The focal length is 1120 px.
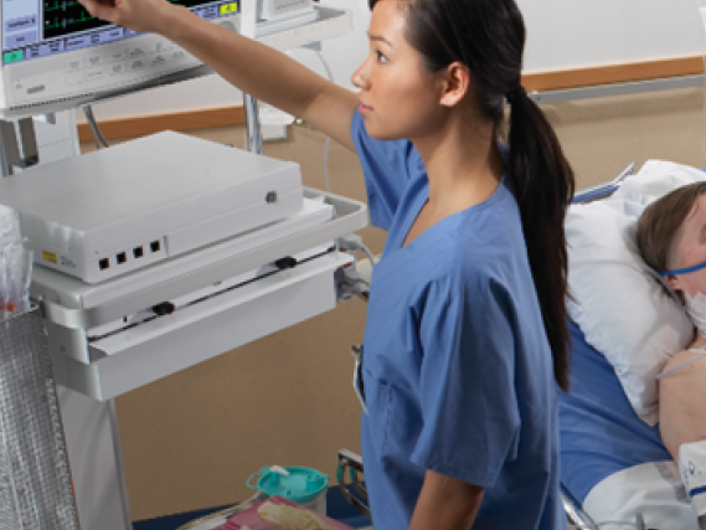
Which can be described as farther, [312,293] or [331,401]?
[331,401]

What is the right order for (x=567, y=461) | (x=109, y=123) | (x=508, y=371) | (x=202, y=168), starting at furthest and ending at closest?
(x=109, y=123) > (x=567, y=461) > (x=202, y=168) > (x=508, y=371)

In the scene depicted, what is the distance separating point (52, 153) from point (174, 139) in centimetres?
18

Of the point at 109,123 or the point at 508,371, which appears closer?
the point at 508,371

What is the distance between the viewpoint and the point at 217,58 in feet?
5.22

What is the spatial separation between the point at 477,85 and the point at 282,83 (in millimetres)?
493

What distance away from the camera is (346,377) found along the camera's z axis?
3032mm

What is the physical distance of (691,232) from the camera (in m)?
2.29

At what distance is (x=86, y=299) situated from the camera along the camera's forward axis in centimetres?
133

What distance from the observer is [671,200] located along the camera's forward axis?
7.66 ft

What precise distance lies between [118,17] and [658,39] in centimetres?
185

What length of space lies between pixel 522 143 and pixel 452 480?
40 cm

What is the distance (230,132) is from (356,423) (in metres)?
0.89

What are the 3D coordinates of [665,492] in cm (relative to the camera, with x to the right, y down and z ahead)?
(56, 41, 198)

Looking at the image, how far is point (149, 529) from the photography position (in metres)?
3.05

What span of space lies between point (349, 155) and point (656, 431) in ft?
3.48

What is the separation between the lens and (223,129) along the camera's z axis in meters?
2.78

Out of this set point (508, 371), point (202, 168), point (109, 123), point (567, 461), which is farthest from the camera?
point (109, 123)

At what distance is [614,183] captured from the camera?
261 cm

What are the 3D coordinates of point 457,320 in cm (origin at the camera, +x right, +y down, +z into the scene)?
(11, 6, 120)

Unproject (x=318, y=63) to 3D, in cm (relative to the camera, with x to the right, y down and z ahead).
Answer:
(-8, -49, 274)

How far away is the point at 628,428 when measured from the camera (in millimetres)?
2168

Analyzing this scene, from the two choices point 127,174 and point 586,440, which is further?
point 586,440
